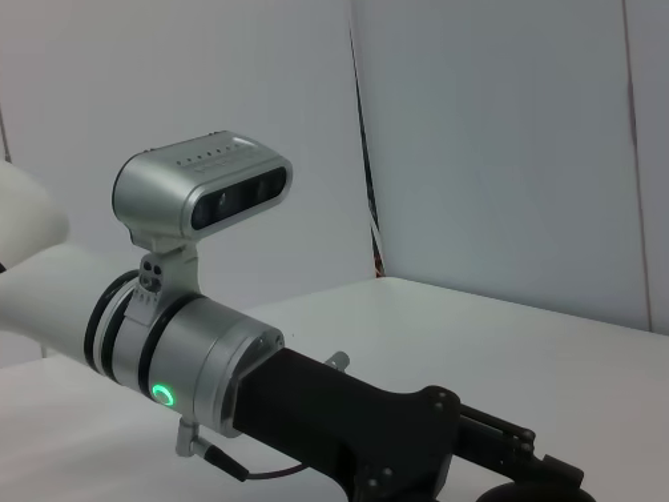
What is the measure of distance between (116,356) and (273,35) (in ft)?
1.853

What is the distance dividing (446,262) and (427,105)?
172 mm

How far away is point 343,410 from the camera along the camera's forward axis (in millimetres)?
351

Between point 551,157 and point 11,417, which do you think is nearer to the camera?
point 11,417

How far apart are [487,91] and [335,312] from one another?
27.3 cm

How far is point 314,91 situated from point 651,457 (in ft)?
1.911

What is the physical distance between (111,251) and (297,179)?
0.225m

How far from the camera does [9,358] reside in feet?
2.588

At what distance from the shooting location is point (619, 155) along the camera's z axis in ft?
2.141

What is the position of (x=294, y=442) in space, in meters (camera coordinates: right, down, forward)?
(-0.018, 0.084, 0.355)

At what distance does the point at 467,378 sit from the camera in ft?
1.990

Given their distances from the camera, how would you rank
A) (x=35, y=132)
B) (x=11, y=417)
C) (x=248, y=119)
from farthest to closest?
1. (x=248, y=119)
2. (x=35, y=132)
3. (x=11, y=417)

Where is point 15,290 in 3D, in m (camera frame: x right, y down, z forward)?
(-0.166, 0.021, 0.417)

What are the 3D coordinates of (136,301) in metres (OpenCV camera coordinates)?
(-0.097, 0.025, 0.394)

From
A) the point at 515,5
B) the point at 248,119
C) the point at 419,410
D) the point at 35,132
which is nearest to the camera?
the point at 419,410

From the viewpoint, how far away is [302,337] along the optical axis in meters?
0.772

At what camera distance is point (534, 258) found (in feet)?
2.515

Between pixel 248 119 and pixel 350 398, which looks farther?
pixel 248 119

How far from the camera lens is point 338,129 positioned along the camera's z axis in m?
0.937

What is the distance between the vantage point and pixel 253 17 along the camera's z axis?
2.842ft

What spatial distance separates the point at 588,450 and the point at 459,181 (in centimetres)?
40.9

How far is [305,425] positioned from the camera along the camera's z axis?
0.350m

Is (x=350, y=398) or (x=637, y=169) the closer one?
(x=350, y=398)
